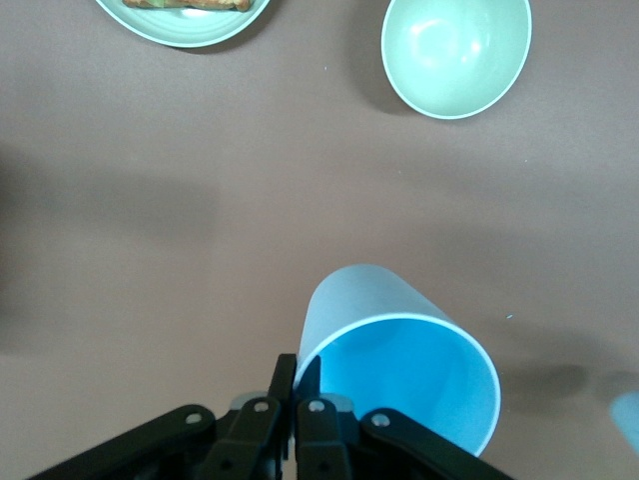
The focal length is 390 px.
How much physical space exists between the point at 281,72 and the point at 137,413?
19.05 inches

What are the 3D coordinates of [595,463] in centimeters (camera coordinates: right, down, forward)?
(42.2, 33.9, 59.5)

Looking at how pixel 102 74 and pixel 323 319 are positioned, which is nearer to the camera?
pixel 323 319

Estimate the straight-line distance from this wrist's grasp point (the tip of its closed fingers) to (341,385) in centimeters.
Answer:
4.5

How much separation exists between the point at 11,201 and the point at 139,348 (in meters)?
0.225

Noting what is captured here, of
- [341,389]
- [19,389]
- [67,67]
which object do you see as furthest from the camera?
[19,389]

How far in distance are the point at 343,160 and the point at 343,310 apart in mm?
305

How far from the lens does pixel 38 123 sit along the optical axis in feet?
1.328

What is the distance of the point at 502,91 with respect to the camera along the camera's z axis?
358 millimetres

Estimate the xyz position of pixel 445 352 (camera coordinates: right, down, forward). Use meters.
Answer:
(0.057, 0.050, 0.180)

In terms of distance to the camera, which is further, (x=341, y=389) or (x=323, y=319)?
(x=341, y=389)

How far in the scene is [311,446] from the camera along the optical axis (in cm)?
9.2

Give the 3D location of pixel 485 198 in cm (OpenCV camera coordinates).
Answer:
(19.0, -5.3, 44.9)

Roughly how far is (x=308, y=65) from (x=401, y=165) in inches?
5.73

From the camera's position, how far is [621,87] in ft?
1.356

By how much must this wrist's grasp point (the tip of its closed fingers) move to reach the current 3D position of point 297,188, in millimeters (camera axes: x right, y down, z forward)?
(-19, -125, 273)

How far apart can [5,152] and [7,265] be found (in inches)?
5.31

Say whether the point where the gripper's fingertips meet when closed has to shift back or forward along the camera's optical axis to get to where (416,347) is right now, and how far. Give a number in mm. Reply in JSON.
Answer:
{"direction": "forward", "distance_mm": 38}

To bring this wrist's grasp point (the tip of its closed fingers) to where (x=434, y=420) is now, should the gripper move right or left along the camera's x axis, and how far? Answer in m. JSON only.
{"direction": "right", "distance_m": 0.059}

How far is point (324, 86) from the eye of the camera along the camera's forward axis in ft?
1.321

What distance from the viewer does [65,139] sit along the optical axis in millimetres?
411

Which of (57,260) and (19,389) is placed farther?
(19,389)

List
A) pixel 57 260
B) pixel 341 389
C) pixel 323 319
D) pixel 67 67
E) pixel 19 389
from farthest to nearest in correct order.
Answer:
pixel 19 389 → pixel 57 260 → pixel 67 67 → pixel 341 389 → pixel 323 319

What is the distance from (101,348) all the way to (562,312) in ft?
1.979

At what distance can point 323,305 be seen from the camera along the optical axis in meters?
0.168

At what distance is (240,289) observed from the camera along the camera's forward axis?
476mm

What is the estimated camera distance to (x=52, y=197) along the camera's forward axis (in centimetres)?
43.1
